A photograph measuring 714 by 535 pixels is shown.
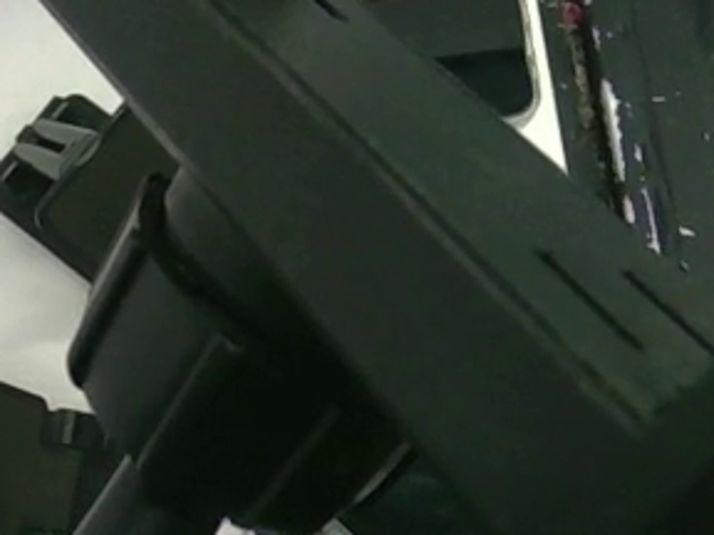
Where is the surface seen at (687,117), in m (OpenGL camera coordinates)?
(0.140, 0.063, -0.514)

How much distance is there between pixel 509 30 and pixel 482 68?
0.072 ft

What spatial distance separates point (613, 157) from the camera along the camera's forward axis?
513 mm

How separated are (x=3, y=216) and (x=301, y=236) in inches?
17.83

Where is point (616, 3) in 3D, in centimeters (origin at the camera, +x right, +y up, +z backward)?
(11.3, 11.7, -53.2)

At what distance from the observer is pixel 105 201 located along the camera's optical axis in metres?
0.423

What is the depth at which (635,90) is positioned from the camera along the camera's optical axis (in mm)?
520

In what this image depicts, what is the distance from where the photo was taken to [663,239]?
1.639 feet

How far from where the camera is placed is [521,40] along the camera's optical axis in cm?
52.4

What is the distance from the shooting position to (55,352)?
0.488 meters

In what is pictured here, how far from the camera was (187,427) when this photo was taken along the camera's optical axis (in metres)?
0.103

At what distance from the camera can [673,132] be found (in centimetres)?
51.3

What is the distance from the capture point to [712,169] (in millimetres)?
508

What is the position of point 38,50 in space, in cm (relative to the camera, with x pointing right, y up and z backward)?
(-16.0, 11.0, -53.4)
